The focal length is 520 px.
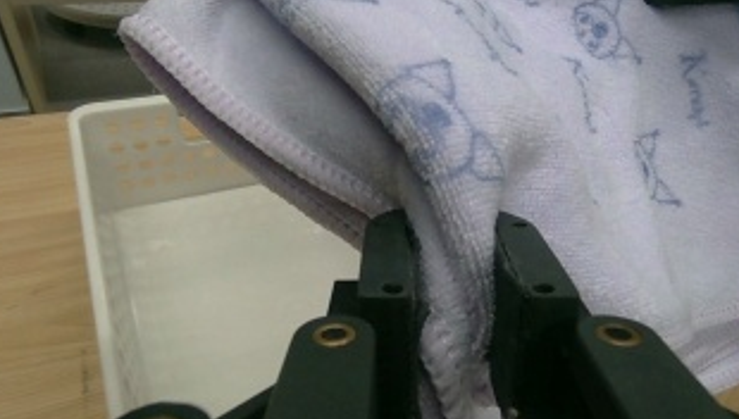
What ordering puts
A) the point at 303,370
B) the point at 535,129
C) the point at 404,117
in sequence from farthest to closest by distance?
the point at 535,129
the point at 404,117
the point at 303,370

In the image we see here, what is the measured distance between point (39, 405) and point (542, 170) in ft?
0.937

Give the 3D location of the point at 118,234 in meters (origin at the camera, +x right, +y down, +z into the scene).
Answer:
(-0.174, 0.018, 0.365)

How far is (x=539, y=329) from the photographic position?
75 mm

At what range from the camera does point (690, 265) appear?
0.164 m

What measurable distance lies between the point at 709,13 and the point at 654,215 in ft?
0.256

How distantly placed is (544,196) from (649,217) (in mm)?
63

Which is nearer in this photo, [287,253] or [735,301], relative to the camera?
[735,301]

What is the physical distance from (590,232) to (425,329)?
0.188 ft

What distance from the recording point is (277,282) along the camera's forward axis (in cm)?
35.4

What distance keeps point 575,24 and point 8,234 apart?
0.372m

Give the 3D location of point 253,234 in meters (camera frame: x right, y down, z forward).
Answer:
(-0.085, 0.019, 0.384)

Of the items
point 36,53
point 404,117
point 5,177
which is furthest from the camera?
point 36,53

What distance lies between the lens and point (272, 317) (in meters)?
0.331

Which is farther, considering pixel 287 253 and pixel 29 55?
pixel 29 55

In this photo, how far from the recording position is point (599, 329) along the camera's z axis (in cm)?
6.9

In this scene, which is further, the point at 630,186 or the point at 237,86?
the point at 630,186

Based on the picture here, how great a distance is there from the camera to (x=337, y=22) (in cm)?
9.4

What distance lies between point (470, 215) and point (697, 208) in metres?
0.122

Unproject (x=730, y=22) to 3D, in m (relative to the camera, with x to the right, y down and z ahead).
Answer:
(0.128, -0.066, 0.178)

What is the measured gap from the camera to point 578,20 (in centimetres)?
17.2

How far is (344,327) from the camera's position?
71 millimetres

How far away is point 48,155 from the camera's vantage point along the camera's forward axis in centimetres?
42.3
